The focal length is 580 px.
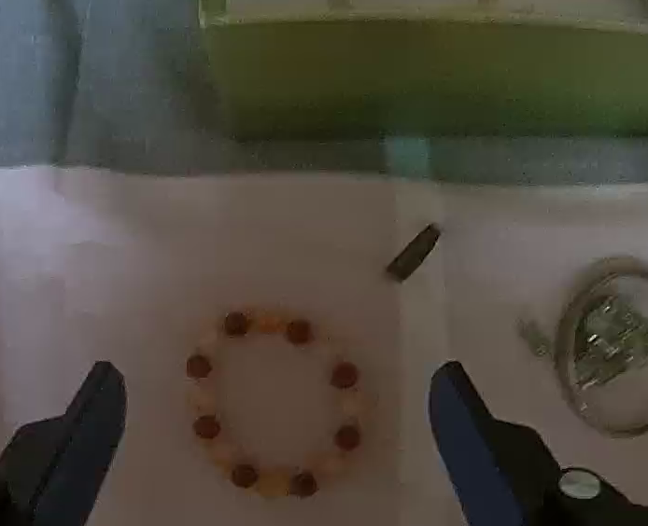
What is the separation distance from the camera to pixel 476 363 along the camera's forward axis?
18.4cm

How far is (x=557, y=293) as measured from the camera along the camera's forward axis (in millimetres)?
190

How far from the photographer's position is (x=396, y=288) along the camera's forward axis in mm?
189

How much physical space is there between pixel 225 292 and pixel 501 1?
163 millimetres

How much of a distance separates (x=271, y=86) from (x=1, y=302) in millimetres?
120

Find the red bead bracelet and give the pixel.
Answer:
(273, 413)

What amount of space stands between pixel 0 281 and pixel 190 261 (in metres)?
0.071

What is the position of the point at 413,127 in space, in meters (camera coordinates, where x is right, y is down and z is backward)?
(0.031, -0.047, -0.195)

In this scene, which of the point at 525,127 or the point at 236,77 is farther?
the point at 525,127

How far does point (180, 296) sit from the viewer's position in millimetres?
185

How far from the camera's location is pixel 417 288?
0.189 meters

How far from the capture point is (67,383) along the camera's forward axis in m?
0.176

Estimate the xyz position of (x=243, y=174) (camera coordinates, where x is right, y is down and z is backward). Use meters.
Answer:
(-0.028, -0.030, -0.196)

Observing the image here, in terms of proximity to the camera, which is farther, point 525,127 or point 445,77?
point 525,127

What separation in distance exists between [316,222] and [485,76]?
0.073 m

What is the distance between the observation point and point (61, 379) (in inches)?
6.94

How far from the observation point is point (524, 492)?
7.8 centimetres

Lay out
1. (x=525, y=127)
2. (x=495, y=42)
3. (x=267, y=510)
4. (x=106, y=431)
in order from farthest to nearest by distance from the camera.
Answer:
(x=525, y=127)
(x=267, y=510)
(x=495, y=42)
(x=106, y=431)
